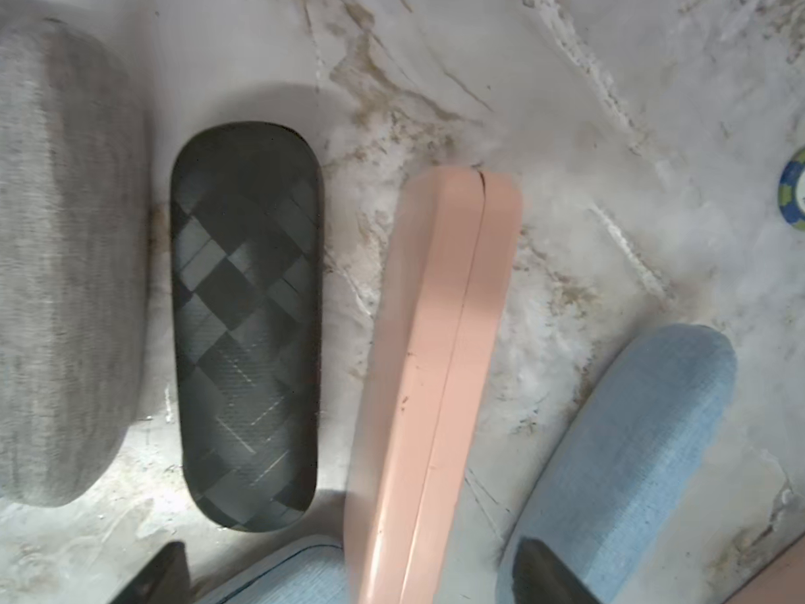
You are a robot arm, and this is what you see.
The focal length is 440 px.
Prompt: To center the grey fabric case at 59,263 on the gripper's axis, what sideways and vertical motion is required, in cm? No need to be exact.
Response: The gripper should go 9 cm to the left and 4 cm up.

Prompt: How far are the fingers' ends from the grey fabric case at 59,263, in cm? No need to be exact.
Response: Looks like 12 cm.

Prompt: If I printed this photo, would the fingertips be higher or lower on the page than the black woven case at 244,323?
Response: The fingertips are lower in the photo.

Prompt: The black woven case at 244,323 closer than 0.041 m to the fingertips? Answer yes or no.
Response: No.

